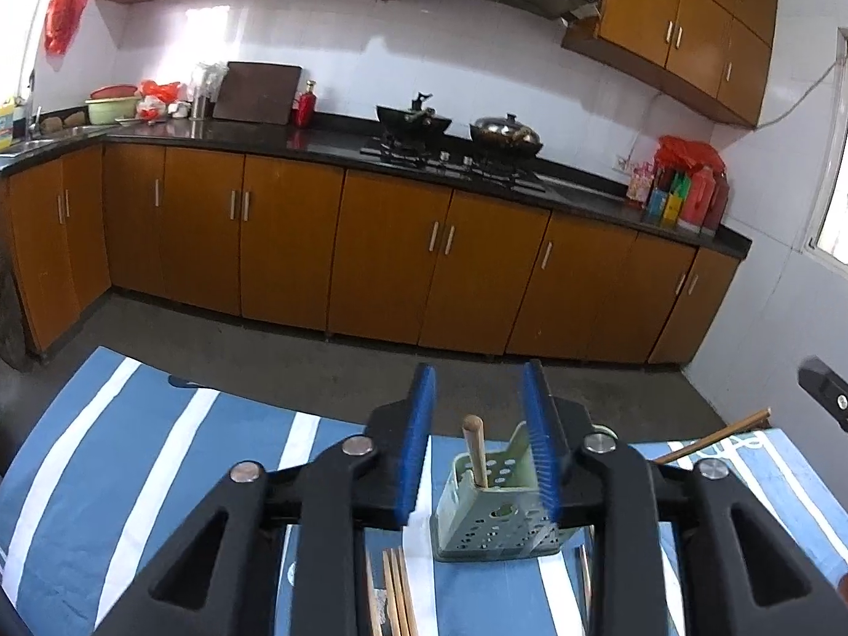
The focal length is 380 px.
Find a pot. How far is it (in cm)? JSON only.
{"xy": [505, 137], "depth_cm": 142.1}
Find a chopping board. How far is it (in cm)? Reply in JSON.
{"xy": [256, 92], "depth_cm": 139.4}
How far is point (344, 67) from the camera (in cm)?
149.3
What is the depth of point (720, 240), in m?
1.749
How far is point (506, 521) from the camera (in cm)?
24.6
